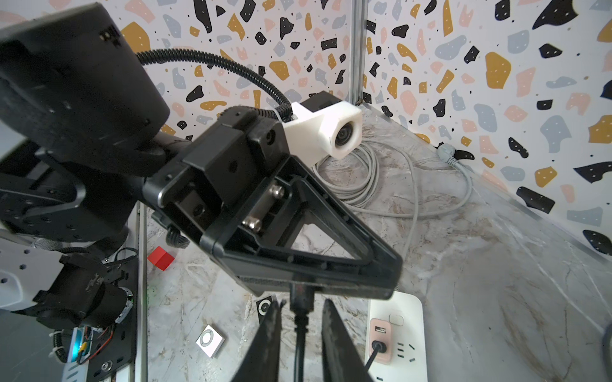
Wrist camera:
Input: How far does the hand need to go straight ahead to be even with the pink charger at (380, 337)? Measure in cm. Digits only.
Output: 9.6
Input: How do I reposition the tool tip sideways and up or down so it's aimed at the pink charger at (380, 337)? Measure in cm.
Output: right: 9.5, then down: 17.7
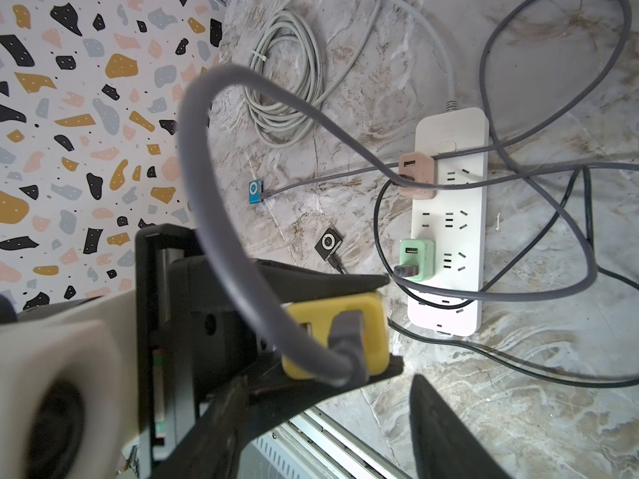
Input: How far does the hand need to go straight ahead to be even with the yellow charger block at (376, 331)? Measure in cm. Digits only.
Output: 1.0
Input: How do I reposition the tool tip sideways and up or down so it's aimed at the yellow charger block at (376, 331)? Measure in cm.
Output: right: 1.7, then up: 1.7
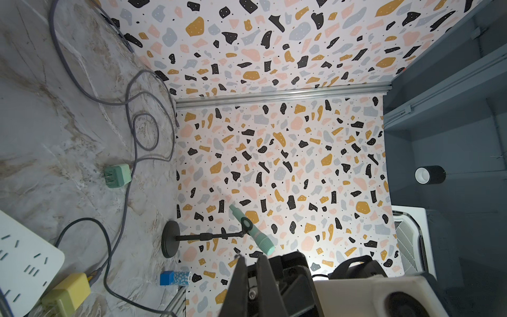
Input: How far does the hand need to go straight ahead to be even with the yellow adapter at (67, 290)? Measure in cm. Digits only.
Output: 9.1
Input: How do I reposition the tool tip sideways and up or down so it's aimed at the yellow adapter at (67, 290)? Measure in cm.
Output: left: 26.8, then down: 18.2
